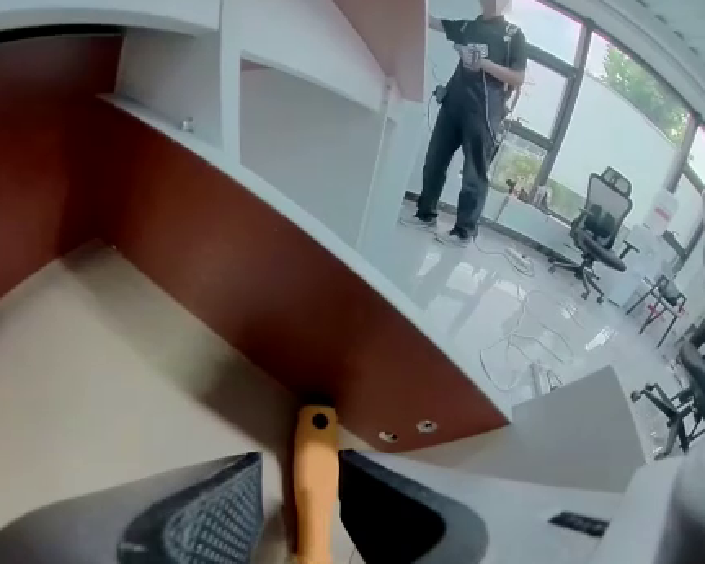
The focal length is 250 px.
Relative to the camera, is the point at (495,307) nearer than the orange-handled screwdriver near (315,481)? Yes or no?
no
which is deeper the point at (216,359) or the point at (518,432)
the point at (216,359)
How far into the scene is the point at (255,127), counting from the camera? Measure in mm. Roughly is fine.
576 mm
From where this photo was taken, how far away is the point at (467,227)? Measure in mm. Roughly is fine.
1856 mm
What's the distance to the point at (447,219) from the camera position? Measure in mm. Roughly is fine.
2523 mm
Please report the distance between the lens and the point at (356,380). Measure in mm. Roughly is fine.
126 mm
